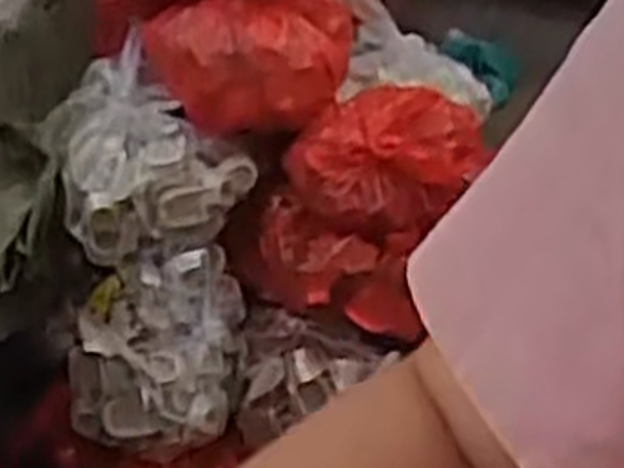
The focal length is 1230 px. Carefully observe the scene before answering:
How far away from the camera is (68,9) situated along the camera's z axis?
1412 millimetres

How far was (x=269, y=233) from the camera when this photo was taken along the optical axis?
132.6 cm

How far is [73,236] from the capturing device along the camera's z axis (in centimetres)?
128.9

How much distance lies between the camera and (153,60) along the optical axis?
1355 mm

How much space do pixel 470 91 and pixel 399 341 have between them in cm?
33.5

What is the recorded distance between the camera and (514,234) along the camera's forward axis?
0.32 metres

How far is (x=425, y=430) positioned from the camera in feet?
1.08

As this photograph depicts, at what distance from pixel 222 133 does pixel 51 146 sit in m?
0.19

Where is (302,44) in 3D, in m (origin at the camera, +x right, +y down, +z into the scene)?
(-0.011, -0.200, 1.302)

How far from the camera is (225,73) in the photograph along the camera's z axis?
125.9 cm

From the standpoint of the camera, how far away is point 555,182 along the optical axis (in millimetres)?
306

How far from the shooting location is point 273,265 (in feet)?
4.31

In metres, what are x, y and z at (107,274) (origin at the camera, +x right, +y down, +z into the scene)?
(-0.218, 0.044, 1.308)

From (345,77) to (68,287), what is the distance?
389mm

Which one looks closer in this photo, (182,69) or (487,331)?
(487,331)

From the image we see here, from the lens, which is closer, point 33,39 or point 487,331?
point 487,331

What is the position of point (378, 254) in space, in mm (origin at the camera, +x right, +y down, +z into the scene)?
(66, 21, 1252)

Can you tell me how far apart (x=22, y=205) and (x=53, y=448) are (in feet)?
0.91

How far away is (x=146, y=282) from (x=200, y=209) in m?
0.10

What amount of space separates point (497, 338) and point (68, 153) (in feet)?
3.44
